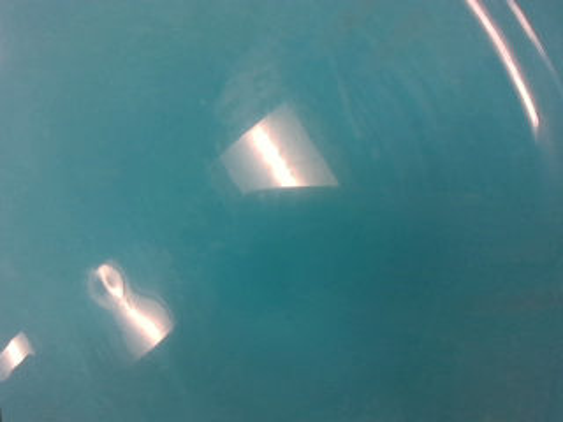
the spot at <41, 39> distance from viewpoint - 4in
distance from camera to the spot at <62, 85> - 4in
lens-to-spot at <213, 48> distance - 3in
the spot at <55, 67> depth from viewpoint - 4in
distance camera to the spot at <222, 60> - 3in
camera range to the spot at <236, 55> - 3in
